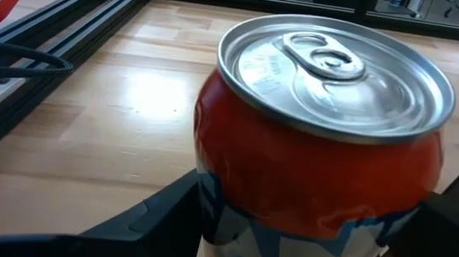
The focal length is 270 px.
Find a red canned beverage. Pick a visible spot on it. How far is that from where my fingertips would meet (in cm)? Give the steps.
Where the fingertips would meet: at (290, 179), depth ≈ 11.0 cm
Red canned beverage: at (325, 103), depth ≈ 6.0 cm
Forward = object depth - fingertip depth = 6.0 - 11.0 = -5.0 cm
Right of the fingertips ≈ 0.3 cm
Down from the fingertips ≈ -2.5 cm
Distance = sqrt(forward^2 + right^2 + down^2) = sqrt((-5.0)^2 + 0.3^2 + (-2.5)^2) = 5.6 cm
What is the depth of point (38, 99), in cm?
21.3
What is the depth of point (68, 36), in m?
0.260
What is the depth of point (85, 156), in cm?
18.5
